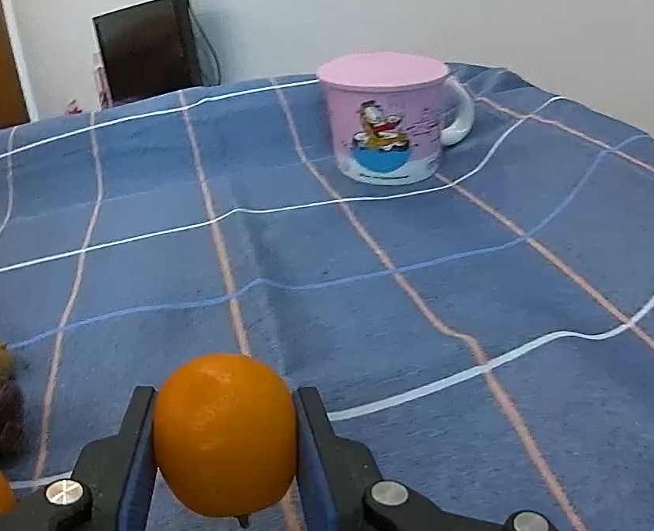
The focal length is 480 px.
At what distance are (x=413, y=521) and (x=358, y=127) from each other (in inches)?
11.97

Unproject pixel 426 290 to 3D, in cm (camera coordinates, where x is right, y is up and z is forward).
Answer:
(5.0, -1.2, 24.0)

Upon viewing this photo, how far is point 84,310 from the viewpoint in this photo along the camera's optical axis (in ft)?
0.75

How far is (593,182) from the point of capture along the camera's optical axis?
10.39 inches

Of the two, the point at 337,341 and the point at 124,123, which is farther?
the point at 124,123

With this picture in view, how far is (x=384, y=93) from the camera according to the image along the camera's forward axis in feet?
1.04

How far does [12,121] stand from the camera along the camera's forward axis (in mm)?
3535

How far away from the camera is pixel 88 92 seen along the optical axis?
2.60 m

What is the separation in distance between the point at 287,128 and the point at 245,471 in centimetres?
36.7

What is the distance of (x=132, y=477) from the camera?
78 mm

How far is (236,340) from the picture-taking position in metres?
0.21

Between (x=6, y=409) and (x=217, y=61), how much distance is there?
5.592 feet

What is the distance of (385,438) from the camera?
16.0 cm

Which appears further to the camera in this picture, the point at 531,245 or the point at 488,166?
the point at 488,166

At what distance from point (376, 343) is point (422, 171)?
194 mm

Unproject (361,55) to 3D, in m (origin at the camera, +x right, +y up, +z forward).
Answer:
(0.035, 0.177, 0.383)

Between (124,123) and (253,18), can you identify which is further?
(253,18)

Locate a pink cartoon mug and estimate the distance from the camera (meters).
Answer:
(389, 129), 0.333 meters
